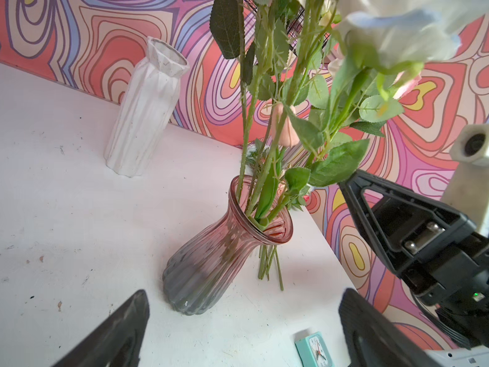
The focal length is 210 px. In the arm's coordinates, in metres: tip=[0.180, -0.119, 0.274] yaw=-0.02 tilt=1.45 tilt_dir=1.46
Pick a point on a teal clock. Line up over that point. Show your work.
Teal clock: pixel (313, 352)
Spot straight below the gripper: below the image
Gap right in the image ~ 0.341 m
Gap up in the image ~ 0.103 m
Image right, in the arm's axes = (cos(yaw), sin(yaw)) = (cos(-0.02), sin(-0.02)) = (1.000, -0.020)
Image up, in the arm's axes = (-sin(yaw), cos(yaw)) = (0.020, 1.000)
Move = gap right * image right + gap up * image up = 0.341 * (1.000, -0.020) + 0.103 * (0.020, 1.000) = (0.343, 0.096) m
Goal = tip + move = (0.180, -0.119) + (0.343, 0.096) = (0.523, -0.023) m
Length of the move = sqrt(0.343**2 + 0.096**2) = 0.356 m
Lined up before the move (within 0.02 m)? 0.356 >= 0.02, so no
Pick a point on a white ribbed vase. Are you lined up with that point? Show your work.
White ribbed vase: pixel (147, 107)
Spot straight below the gripper: below the image
Gap right in the image ~ -0.120 m
Gap up in the image ~ 0.308 m
Image right, in the arm's axes = (cos(yaw), sin(yaw)) = (cos(-0.02), sin(-0.02)) = (1.000, -0.020)
Image up, in the arm's axes = (-sin(yaw), cos(yaw)) = (0.020, 1.000)
Move = gap right * image right + gap up * image up = -0.120 * (1.000, -0.020) + 0.308 * (0.020, 1.000) = (-0.114, 0.310) m
Goal = tip + move = (0.180, -0.119) + (-0.114, 0.310) = (0.066, 0.191) m
Length of the move = sqrt((-0.114)**2 + 0.310**2) = 0.330 m
Lined up (within 0.02 m)? 0.330 >= 0.02, so no
